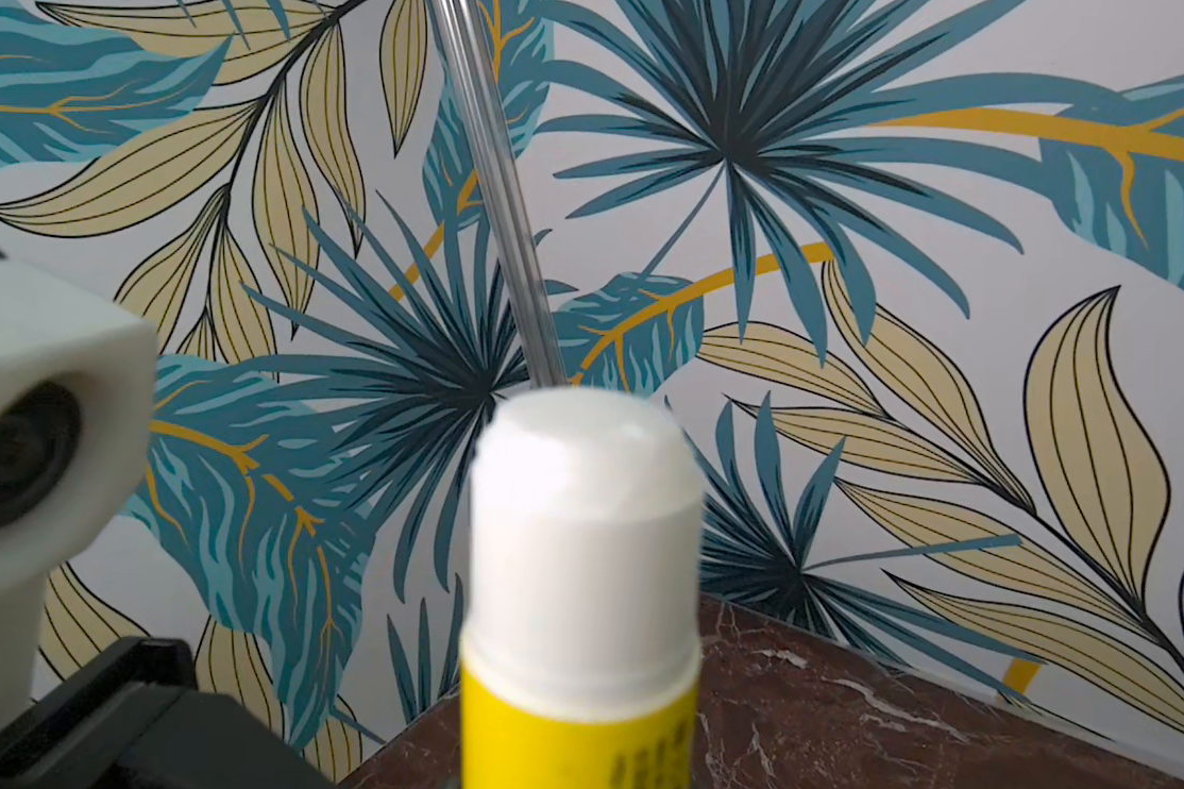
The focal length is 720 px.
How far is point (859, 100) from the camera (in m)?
0.54
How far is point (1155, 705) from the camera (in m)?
0.55
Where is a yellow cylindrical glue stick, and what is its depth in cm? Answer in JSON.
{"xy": [585, 480], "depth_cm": 6.5}
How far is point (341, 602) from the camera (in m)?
0.78
